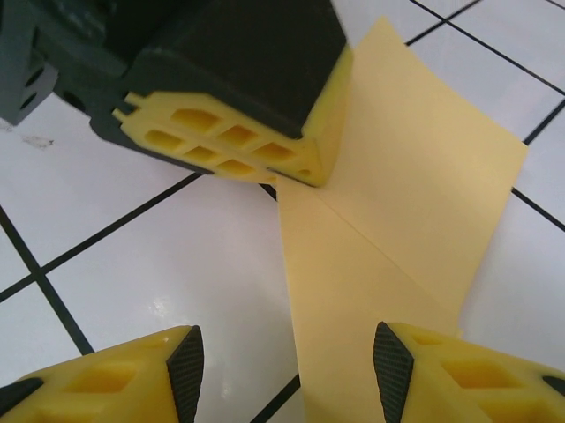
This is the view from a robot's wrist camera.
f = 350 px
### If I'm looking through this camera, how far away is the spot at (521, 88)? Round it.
23 cm.

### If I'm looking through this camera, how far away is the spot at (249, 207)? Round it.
16 cm.

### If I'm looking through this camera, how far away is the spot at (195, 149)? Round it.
10 cm.

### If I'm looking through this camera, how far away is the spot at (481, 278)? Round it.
16 cm.

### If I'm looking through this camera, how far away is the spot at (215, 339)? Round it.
13 cm.

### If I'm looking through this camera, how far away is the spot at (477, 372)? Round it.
7 cm.

